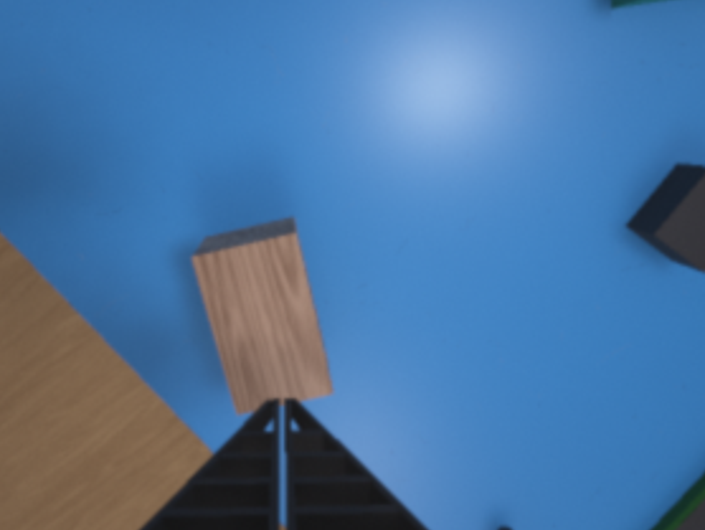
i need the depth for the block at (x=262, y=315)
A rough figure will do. About 188 mm from the camera.
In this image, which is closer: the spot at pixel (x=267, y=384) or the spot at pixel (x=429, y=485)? Looks like the spot at pixel (x=267, y=384).
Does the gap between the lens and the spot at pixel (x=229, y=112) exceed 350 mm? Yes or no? no
